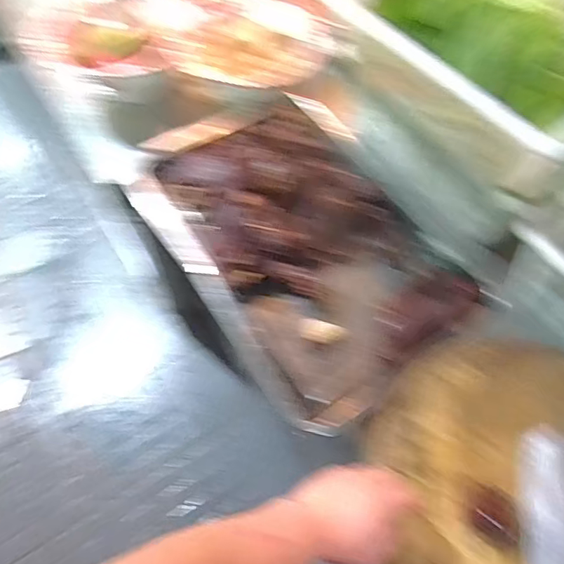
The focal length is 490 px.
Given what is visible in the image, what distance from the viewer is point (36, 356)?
1.654 metres

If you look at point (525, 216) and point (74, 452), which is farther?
point (74, 452)

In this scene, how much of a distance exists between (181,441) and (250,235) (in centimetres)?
95.5

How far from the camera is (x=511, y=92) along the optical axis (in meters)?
0.704

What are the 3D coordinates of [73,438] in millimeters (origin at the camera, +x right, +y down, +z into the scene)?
(-654, 492, 1535)

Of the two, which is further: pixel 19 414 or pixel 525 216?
pixel 19 414

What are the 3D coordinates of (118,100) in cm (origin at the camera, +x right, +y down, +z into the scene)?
(-37.3, -41.3, 111.5)

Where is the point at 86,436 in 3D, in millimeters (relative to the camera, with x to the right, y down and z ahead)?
(-615, 487, 1542)

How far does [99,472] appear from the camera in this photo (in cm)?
151.1

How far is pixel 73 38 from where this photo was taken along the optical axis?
3.429ft

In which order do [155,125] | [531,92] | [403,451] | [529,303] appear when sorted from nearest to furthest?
1. [403,451]
2. [531,92]
3. [529,303]
4. [155,125]

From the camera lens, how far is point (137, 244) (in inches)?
67.40

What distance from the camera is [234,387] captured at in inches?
62.48

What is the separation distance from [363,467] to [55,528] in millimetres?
1281

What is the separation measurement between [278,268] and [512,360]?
37.9 cm

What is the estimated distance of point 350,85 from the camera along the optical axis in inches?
40.79

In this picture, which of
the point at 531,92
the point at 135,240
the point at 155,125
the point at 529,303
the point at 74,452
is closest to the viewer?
the point at 531,92

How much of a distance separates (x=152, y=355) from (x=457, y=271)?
115.5 centimetres

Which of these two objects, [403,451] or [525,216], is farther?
[525,216]

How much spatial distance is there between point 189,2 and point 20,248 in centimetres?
119.0

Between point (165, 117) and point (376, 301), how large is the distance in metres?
0.718

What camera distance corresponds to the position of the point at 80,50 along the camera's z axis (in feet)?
3.404

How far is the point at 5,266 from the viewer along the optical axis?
185.5 cm
